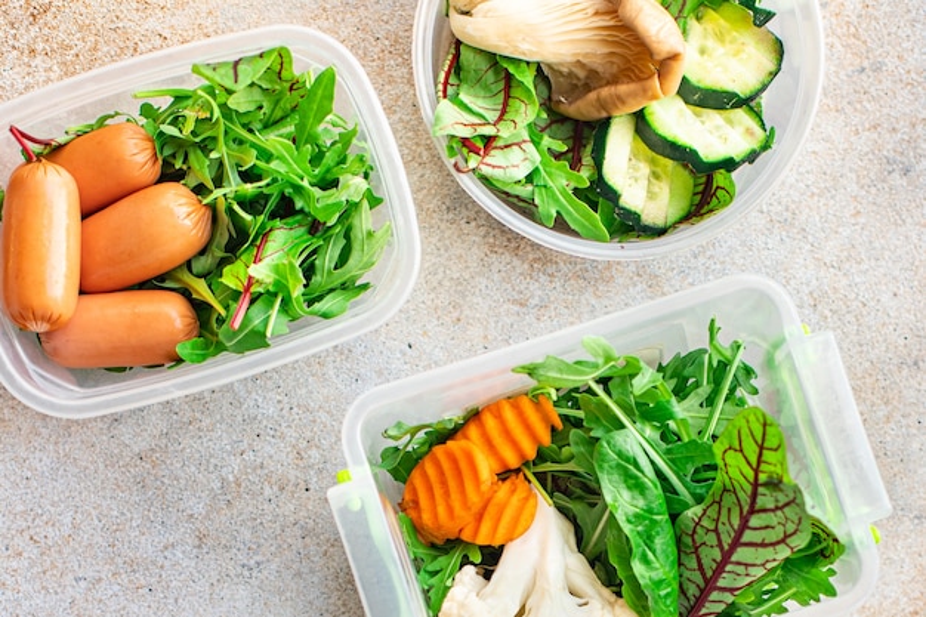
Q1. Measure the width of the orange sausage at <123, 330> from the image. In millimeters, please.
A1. approx. 27 mm

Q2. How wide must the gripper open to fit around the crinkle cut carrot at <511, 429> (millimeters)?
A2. approx. 24 mm

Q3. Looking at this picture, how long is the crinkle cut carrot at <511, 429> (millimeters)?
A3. approx. 40 mm

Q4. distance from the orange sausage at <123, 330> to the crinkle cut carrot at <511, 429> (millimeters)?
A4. approx. 146 mm

